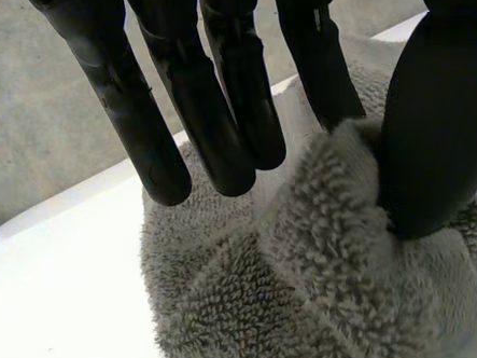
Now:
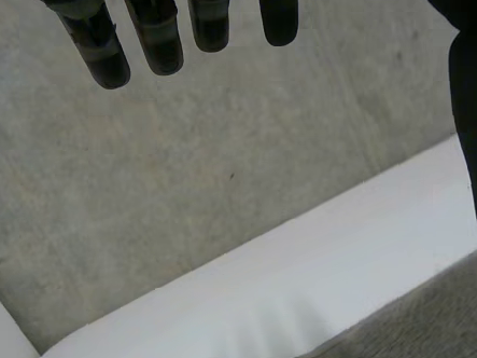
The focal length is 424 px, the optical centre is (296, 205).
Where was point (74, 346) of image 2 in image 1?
[27, 217]
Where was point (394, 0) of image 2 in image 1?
out of view
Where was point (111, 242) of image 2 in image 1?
[60, 114]
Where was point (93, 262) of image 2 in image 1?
[43, 136]
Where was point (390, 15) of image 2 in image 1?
out of view
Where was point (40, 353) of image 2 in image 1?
out of view
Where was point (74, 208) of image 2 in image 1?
[17, 76]
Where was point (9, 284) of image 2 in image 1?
out of view
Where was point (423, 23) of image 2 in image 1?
out of view
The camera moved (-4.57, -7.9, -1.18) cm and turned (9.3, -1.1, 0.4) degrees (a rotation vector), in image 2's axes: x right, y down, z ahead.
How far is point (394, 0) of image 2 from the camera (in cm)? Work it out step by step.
In image 1: out of view, so can't triangulate
Depth ≈ 62.7 cm
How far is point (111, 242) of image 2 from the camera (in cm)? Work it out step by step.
In image 1: (60, 114)
Lens distortion: small
Without the rotation = (60, 114) rotated by (-9.3, 1.1, -0.4) degrees = (75, 186)
Parallax in y = 186 − 242 = -56 px
Pixels from centre = 186 − 205 = -19 px
Depth = (focal length × move down − pixels from centre × move ahead) / parallax = (424 × (-7.9) − (-19) × (-1.18)) / (-56) = (-3349.6 − 22.42) / (-56) = -3372.02 / (-56) = 60.2 cm
